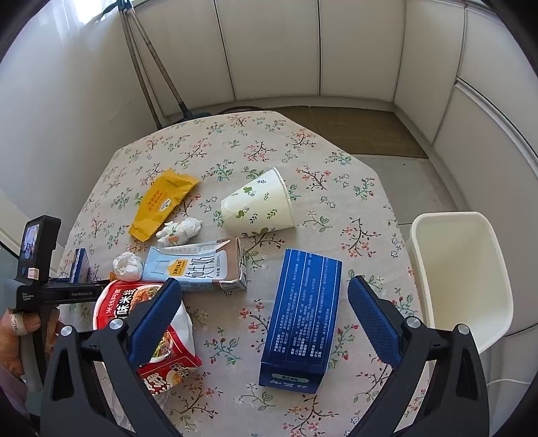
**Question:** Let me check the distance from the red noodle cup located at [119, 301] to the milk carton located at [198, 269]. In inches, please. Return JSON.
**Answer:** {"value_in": 3.7}

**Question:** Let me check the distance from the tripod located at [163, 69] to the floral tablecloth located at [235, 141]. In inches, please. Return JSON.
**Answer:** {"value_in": 21.6}

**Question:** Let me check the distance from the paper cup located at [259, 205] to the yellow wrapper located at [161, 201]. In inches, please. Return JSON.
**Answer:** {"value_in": 6.6}

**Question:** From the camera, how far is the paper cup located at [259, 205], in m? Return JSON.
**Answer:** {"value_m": 0.235}

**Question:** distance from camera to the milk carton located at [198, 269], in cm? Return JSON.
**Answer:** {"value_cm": 21.1}

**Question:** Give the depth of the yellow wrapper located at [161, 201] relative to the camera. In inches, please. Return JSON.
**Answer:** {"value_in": 11.6}

